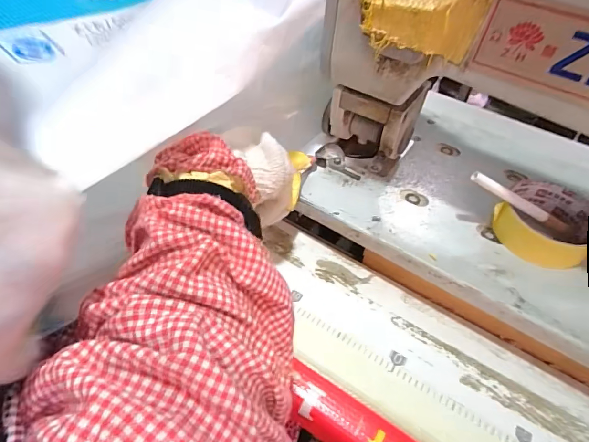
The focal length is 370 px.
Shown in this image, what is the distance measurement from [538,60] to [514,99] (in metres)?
0.027

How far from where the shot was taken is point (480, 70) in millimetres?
259

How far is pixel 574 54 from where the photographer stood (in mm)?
225

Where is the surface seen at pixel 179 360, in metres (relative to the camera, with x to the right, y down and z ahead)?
(-0.040, 0.048, 0.128)

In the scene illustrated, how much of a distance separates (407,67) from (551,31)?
3.63 inches

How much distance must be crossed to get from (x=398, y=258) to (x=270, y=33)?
8.06 inches

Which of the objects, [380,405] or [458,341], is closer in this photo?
[380,405]

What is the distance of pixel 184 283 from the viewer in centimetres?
16.1

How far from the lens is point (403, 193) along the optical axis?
0.370m

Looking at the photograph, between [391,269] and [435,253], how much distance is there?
0.184 feet

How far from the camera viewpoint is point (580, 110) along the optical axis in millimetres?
239

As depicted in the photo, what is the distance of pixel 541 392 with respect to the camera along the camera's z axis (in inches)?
11.79

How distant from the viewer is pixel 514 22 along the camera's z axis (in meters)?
0.233

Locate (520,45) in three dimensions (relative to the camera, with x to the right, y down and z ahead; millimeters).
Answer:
(144, -112, 238)

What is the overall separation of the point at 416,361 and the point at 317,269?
0.386 ft

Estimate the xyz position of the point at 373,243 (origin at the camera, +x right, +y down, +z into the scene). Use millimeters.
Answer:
(70, 20, 331)

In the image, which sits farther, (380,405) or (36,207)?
(380,405)

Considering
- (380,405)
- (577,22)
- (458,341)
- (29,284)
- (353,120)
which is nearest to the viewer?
(29,284)

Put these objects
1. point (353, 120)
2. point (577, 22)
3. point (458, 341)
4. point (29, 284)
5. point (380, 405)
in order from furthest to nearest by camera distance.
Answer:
point (353, 120) > point (458, 341) > point (380, 405) > point (577, 22) > point (29, 284)

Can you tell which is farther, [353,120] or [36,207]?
[353,120]

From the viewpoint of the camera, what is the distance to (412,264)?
320mm

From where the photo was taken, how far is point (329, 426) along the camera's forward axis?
0.276 m

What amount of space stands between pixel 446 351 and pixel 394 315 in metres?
0.050
